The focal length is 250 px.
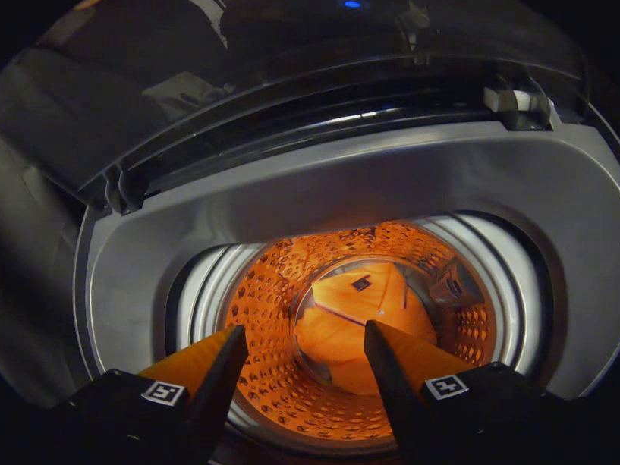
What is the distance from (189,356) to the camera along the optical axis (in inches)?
4.04

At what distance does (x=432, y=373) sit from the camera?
0.269 ft

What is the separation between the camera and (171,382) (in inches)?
2.94

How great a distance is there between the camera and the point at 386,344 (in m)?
0.118

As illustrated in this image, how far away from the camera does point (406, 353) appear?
106 mm

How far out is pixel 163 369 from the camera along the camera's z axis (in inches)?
3.32

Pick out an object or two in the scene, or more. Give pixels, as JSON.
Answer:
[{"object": "perforated drum", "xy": [266, 375]}, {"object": "small blue light", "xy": [351, 4]}, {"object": "washing machine", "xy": [342, 193]}, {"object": "transparent lid", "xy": [266, 48]}, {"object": "orange garment", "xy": [354, 322]}]

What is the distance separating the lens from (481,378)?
6.2 cm

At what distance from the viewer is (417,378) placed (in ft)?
0.262
